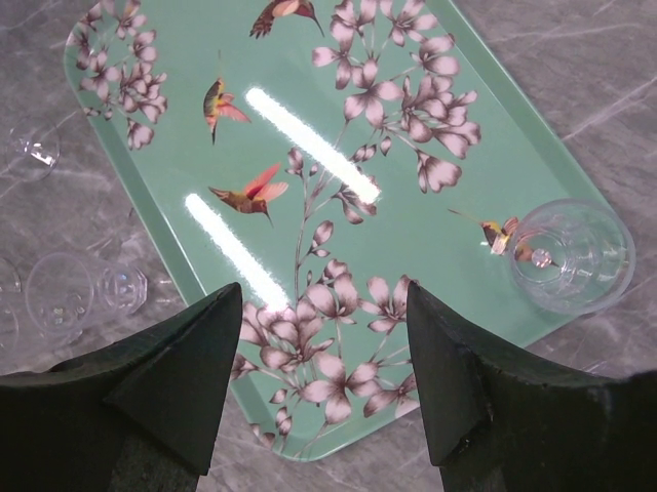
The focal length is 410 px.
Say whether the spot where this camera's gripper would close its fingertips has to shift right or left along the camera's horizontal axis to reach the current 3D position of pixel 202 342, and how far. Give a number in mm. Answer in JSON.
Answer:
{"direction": "left", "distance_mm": 30}

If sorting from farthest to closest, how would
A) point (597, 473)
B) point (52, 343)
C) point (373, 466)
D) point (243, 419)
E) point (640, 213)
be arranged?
point (52, 343)
point (243, 419)
point (373, 466)
point (640, 213)
point (597, 473)

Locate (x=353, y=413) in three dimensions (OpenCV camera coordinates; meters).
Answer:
(0.013, 0.133, 0.315)

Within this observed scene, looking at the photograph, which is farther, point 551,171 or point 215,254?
point 215,254

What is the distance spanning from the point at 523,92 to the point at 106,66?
1.231 ft

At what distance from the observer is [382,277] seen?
314 millimetres

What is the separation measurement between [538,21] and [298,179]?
0.22 meters

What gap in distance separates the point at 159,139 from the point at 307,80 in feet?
0.48

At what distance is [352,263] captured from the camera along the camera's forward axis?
32.0 cm

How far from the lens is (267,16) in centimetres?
34.8

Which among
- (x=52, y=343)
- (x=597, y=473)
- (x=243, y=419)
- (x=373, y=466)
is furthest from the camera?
(x=52, y=343)

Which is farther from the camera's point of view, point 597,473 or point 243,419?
point 243,419

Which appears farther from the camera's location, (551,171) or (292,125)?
(292,125)

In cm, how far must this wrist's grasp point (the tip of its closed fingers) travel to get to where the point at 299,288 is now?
18.3

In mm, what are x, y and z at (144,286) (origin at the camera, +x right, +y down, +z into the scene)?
(-177, 39, 369)

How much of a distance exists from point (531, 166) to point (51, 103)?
45.3 centimetres

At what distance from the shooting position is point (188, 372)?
9.6 cm

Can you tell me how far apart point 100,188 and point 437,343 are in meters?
0.39

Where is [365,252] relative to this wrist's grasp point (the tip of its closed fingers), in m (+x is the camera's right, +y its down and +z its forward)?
(0.028, -0.012, 0.168)

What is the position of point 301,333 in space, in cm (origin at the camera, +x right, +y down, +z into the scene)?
(-2.8, 7.3, 32.7)

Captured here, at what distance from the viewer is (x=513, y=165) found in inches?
11.63

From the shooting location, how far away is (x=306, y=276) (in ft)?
1.08

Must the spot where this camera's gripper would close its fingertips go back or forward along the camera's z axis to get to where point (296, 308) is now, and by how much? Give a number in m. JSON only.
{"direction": "forward", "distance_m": 0.180}

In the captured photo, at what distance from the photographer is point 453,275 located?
0.30 meters

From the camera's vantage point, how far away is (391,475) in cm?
31.0

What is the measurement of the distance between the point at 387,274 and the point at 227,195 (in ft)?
0.50

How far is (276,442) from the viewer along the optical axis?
0.32 meters
